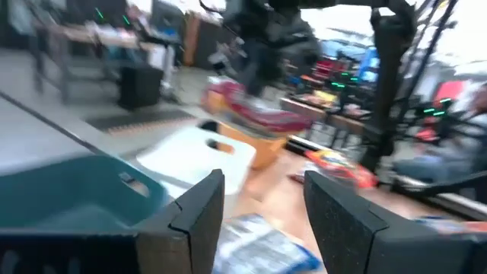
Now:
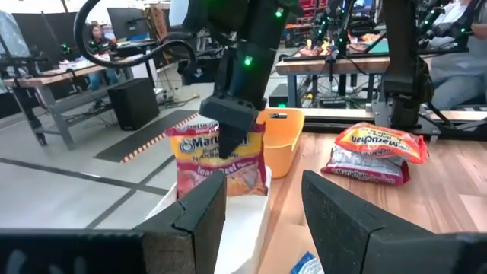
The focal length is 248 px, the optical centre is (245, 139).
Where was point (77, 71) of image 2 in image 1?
[103, 39]
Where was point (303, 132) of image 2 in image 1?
[285, 148]
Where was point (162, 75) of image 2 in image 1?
[175, 75]
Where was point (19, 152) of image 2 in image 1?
[10, 88]
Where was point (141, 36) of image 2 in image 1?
[171, 33]
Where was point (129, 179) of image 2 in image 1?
[109, 151]
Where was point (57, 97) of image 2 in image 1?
[72, 53]
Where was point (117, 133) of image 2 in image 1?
[112, 106]
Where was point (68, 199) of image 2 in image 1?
[41, 146]
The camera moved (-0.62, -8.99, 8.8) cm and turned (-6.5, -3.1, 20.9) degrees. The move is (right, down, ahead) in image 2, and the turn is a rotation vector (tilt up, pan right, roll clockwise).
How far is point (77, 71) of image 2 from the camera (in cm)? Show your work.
Same point in image 1: (103, 39)
Lens distortion: small
Corrected for the turn = (103, 39) rotated by (6.5, 3.1, -20.9) degrees = (84, 66)
Disparity in x = 84 - 77 = 7 px, too small to triangulate
Depth ~ 295.3 cm
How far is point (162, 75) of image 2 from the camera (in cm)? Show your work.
Same point in image 1: (175, 75)
Lens distortion: small
Corrected for the turn = (175, 75) rotated by (6.5, 3.1, -20.9) degrees = (164, 74)
Disparity in x = 164 - 162 = 2 px, too small to triangulate
Depth ~ 556.5 cm
